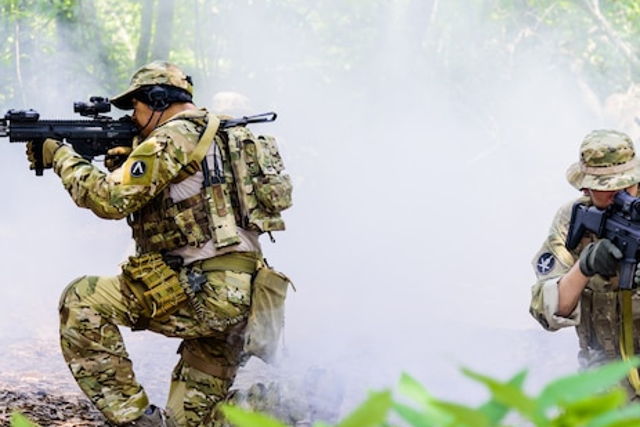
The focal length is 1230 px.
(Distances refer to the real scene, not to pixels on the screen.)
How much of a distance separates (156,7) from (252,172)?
11663mm

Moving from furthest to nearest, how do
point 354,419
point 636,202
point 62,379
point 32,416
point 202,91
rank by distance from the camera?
point 202,91 → point 62,379 → point 32,416 → point 636,202 → point 354,419

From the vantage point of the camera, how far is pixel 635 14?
22.7m

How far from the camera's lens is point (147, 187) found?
530 cm

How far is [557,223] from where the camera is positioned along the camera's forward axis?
5.60 metres

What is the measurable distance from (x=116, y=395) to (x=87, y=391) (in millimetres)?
133

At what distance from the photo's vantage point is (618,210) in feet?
16.6

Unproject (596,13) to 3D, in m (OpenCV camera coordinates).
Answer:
(3.18, -2.30, 14.07)

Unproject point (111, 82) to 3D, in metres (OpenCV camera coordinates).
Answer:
(-2.66, -1.67, 15.71)

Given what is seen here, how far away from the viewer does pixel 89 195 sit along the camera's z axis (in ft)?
17.7

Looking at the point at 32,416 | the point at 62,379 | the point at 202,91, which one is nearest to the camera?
the point at 32,416

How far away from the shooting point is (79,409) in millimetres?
6372

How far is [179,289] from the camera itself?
5.48 m

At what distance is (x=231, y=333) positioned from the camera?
19.0 ft

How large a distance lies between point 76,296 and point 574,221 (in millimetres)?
2243

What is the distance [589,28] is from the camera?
73.6ft

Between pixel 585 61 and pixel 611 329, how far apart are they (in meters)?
17.2

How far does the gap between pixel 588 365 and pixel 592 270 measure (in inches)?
30.8

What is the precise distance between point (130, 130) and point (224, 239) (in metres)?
0.74

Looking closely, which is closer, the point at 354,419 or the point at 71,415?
the point at 354,419

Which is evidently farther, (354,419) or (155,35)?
(155,35)

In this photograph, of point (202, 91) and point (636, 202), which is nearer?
point (636, 202)

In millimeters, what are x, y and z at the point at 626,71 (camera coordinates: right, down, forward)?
(5457, -2532, 21773)
